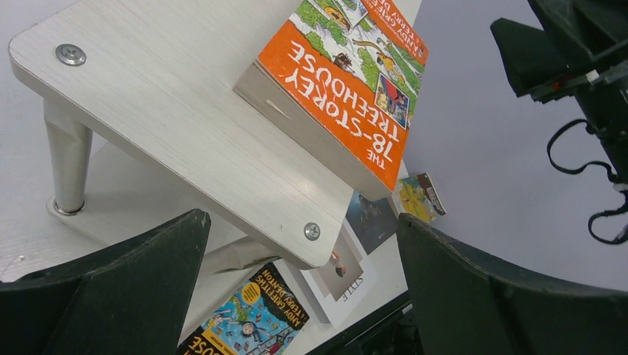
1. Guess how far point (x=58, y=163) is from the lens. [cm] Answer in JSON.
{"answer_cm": 25.0}
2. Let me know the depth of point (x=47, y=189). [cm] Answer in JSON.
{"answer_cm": 41.2}
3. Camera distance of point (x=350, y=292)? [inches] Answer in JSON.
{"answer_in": 23.5}
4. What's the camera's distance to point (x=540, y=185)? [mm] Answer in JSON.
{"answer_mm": 708}
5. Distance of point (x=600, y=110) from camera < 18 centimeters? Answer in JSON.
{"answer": false}
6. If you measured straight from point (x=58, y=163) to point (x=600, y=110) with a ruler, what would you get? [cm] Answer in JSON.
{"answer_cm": 46.6}
